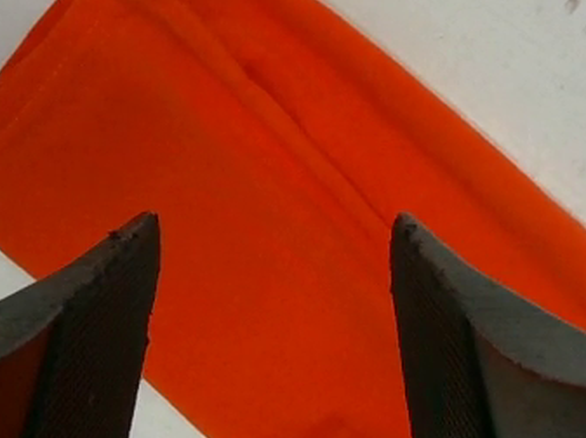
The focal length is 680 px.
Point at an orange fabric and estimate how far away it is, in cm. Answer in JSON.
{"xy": [186, 89], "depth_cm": 29.2}
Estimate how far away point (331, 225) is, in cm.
29.9
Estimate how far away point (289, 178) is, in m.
0.297
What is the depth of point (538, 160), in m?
0.310
